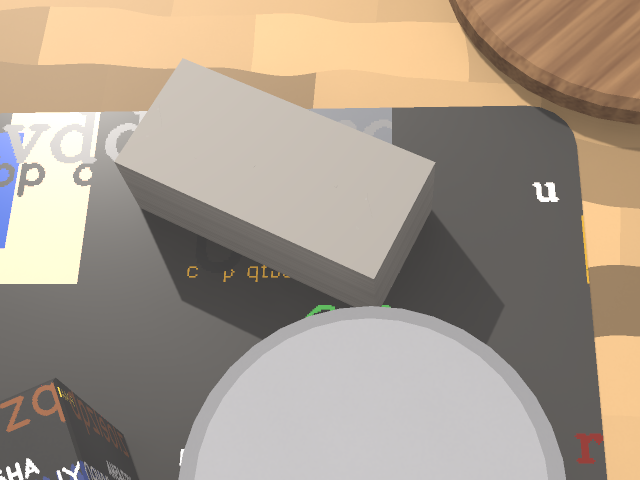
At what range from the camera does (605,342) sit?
0.300 metres

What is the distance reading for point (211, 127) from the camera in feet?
0.991

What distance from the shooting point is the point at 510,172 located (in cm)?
32.5

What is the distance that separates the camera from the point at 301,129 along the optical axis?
0.299 meters

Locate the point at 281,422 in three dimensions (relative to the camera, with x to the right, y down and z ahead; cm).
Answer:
(-0.7, 3.5, 18.5)

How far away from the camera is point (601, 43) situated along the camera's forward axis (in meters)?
0.327

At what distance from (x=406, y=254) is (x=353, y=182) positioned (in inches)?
1.40

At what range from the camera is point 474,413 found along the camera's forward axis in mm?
183

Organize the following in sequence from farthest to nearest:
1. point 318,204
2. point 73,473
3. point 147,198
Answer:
point 147,198 → point 318,204 → point 73,473

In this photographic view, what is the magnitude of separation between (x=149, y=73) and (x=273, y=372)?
19.2cm

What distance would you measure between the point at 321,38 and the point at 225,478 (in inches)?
8.24

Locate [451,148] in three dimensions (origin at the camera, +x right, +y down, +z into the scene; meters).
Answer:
(0.045, -0.031, 0.330)

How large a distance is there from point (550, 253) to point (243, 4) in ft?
0.483

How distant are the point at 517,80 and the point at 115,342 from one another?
0.534ft

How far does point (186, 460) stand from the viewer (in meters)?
0.186

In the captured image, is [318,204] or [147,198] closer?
[318,204]

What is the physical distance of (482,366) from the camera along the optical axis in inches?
7.34

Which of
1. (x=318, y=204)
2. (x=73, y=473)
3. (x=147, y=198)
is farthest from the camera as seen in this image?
(x=147, y=198)

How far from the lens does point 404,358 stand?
0.188 metres

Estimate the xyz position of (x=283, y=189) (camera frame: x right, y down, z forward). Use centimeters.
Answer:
(-1.1, -1.5, 29.1)

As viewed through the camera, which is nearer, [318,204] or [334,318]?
[334,318]
